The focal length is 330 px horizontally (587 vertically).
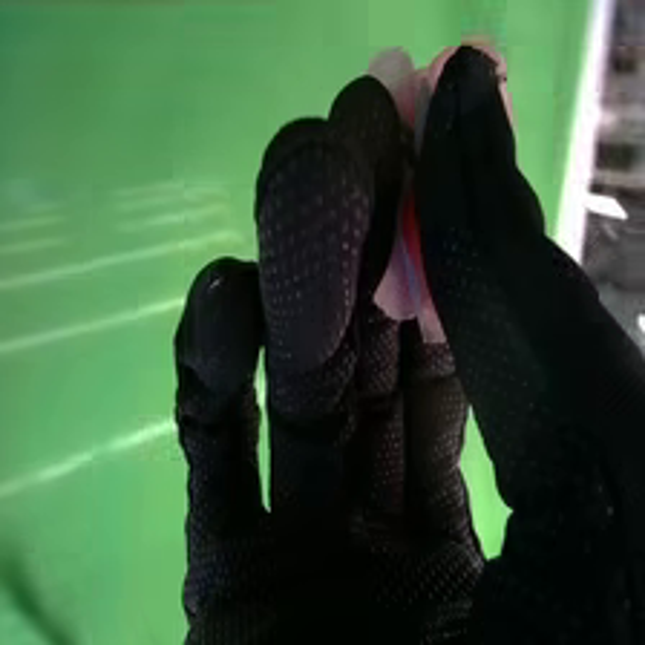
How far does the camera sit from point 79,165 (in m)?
0.271

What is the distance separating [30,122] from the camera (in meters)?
0.252

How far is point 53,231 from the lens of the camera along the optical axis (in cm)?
27.2

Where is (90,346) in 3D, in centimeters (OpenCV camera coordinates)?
(-21.9, 1.4, 30.1)

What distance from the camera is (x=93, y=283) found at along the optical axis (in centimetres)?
29.2

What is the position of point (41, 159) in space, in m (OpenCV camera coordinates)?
(-0.229, -0.073, 0.260)

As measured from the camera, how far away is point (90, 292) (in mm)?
292

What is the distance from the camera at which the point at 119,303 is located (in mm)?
303

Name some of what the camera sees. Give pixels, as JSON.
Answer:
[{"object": "pink flower", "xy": [401, 286]}]

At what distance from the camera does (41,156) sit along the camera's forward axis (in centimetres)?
26.0

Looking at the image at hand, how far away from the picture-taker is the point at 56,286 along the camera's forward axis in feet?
0.920
